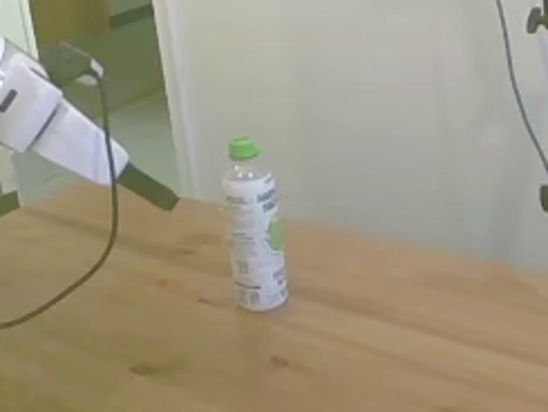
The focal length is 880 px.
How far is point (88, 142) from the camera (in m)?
0.74
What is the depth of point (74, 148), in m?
0.74
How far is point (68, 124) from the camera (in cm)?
73.6
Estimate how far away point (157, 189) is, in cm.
84.0
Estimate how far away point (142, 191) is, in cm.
82.9
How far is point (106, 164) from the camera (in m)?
0.75
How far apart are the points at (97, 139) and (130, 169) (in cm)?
7.7
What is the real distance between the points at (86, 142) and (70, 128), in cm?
1.8
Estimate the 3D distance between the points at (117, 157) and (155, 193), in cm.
9.7
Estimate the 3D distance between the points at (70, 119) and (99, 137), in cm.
2.9
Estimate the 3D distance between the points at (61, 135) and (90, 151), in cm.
2.8
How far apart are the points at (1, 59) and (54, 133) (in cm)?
8.4
